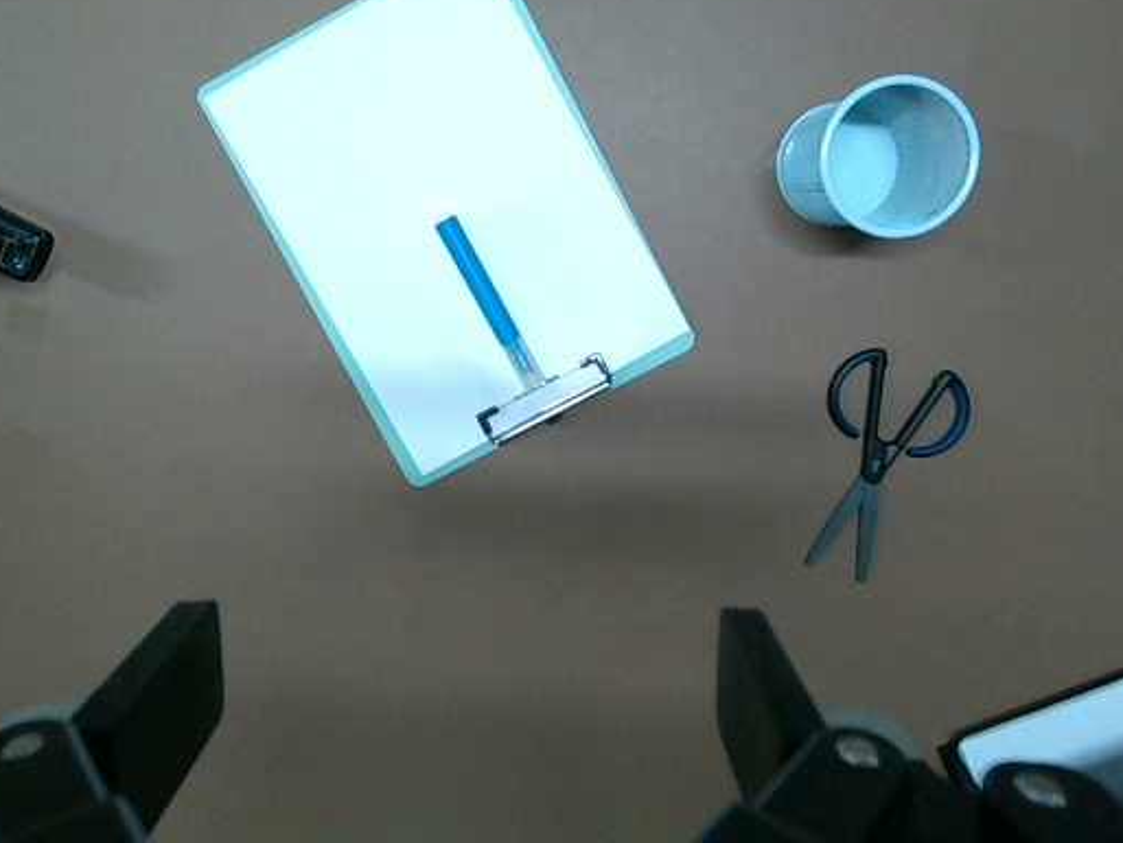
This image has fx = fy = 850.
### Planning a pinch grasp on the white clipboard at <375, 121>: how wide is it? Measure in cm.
About 22.4 cm across.

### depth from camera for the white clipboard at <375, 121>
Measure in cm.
About 56.7 cm from the camera.

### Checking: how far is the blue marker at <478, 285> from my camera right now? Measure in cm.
Approximately 56.6 cm.

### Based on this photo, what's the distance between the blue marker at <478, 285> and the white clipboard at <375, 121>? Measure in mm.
Estimated: 130 mm.

